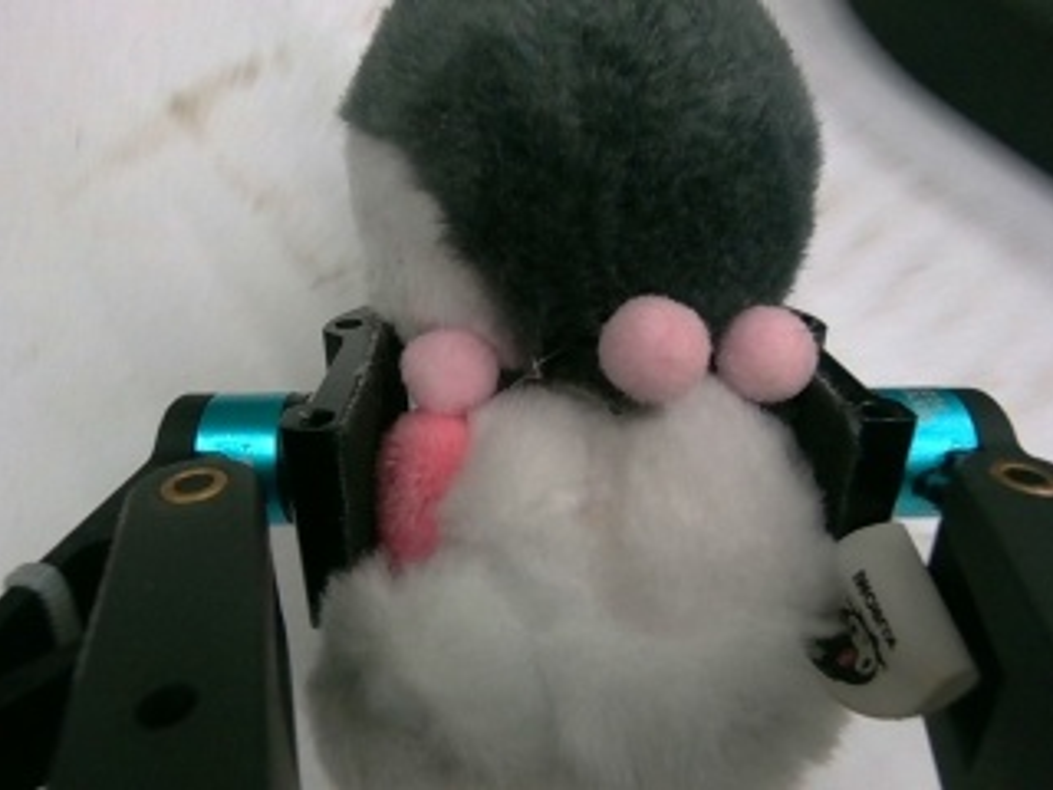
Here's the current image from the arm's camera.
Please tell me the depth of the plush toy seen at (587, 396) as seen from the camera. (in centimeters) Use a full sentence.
Looking through the camera, the plush toy seen at (587, 396) is about 9.1 cm away.
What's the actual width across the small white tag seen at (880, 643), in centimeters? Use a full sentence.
A gripper closing on the small white tag seen at (880, 643) needs an opening of about 1.4 cm.
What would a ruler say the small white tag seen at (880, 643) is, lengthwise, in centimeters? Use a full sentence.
The actual length of the small white tag seen at (880, 643) is close to 1.9 cm.
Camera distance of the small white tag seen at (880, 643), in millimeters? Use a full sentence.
In camera coordinates, the small white tag seen at (880, 643) has a depth of 72 mm.
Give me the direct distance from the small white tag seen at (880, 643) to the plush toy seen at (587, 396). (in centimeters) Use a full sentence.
The straight-line distance between the small white tag seen at (880, 643) and the plush toy seen at (587, 396) is 4.2 cm.
